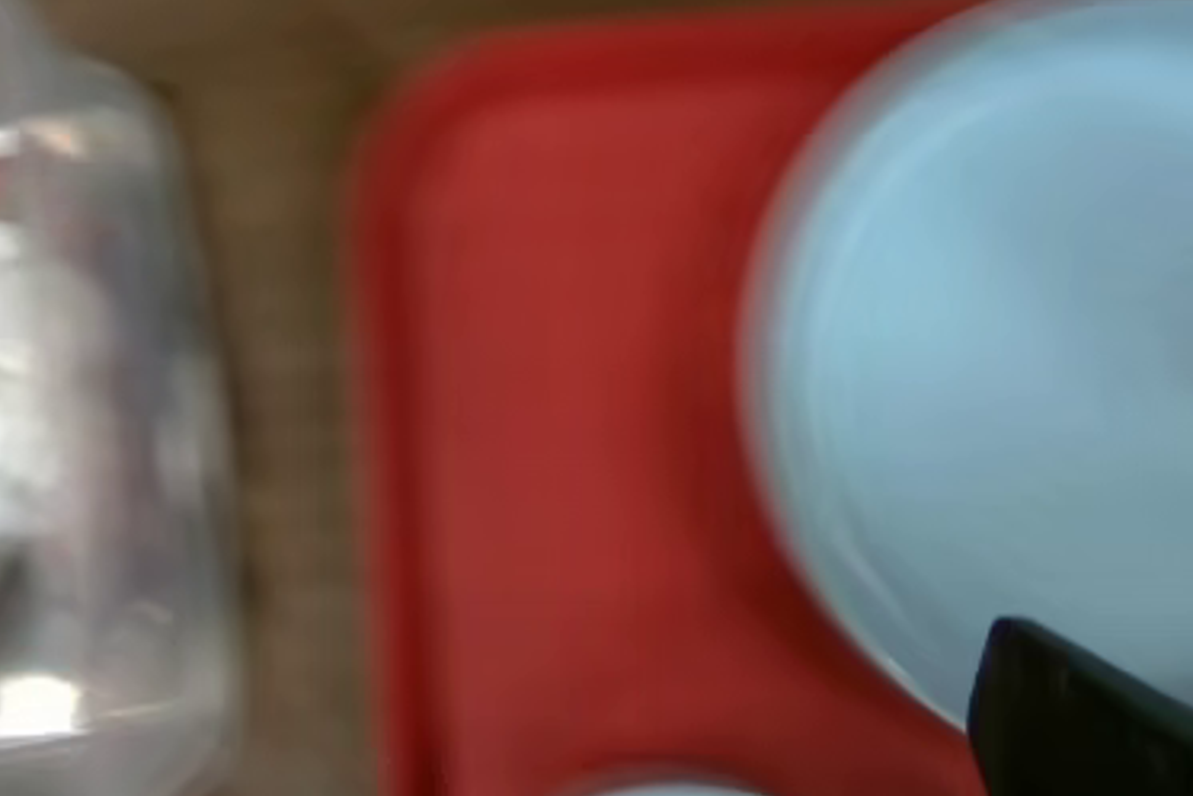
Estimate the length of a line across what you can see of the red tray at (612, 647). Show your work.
Physical span ≈ 18.9 cm
Edge pixels: (668, 21), (679, 772)
Apparent span = sqrt((679 - 668)^2 + (772 - 21)^2) = 751 px
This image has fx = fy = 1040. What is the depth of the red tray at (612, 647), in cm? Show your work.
Distance = focal length * physical span / apparent span = 1040 * 18.9 / 751 = 26.2 cm
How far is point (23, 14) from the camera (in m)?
0.27
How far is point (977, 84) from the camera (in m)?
0.25
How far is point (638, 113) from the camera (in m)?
0.27
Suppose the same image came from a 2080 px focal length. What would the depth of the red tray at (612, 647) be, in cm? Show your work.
Distance = focal length * physical span / apparent span = 2080 * 18.9 / 751 = 52.3 cm
